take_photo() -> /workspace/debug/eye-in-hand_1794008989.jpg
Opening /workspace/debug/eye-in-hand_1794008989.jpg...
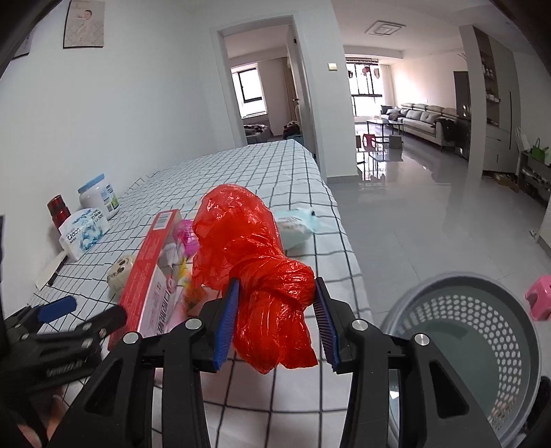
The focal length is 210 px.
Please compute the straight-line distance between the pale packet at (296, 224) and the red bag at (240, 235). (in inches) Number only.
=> 5.3
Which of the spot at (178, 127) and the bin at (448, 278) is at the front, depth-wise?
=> bin at (448, 278)
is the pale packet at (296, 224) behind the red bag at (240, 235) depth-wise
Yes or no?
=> yes
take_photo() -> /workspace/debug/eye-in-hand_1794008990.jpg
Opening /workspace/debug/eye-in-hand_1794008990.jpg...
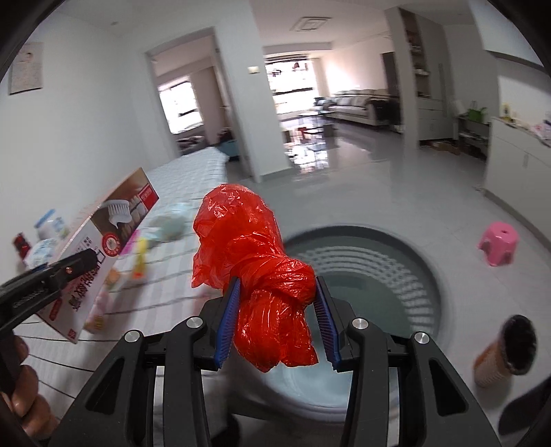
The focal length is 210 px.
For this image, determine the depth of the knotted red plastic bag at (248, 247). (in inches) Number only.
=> 5.1
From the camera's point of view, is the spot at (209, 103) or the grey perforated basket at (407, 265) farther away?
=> spot at (209, 103)
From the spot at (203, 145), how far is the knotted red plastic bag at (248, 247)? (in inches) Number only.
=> 187.1
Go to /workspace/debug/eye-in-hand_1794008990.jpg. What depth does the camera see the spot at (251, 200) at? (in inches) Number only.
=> 5.9
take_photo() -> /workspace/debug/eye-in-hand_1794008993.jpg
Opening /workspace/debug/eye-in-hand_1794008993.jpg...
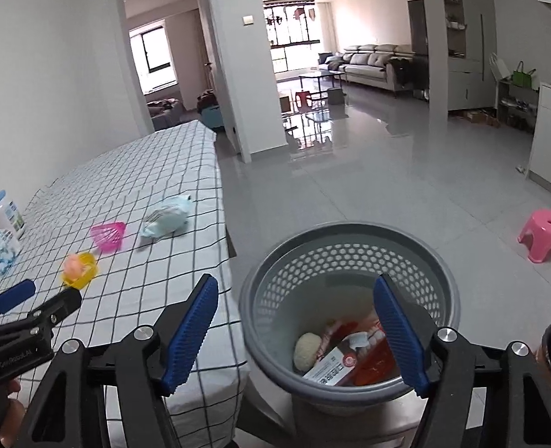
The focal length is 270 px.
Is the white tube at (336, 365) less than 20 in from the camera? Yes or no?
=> yes
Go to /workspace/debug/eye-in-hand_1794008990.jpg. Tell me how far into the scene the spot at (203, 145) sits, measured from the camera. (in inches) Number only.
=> 163.7
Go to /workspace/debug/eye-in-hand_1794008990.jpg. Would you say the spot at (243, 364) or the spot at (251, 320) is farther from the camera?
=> spot at (243, 364)
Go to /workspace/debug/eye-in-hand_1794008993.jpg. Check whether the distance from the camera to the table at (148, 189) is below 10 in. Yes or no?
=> no
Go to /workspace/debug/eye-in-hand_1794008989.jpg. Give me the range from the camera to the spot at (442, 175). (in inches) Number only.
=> 85.7
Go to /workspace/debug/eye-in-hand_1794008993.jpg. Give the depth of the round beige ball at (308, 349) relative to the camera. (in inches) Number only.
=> 17.5
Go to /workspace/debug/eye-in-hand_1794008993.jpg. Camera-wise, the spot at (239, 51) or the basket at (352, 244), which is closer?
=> basket at (352, 244)
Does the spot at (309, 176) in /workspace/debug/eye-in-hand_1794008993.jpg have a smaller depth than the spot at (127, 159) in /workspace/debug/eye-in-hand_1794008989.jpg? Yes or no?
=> no
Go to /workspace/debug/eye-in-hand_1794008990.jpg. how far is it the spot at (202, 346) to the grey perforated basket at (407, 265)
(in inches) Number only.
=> 10.9
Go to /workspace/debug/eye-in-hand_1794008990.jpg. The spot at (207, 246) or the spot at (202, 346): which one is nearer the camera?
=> spot at (202, 346)
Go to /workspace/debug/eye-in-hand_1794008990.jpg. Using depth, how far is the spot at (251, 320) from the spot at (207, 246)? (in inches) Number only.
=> 2.6
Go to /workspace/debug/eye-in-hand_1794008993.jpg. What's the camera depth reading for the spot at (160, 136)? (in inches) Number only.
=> 40.5
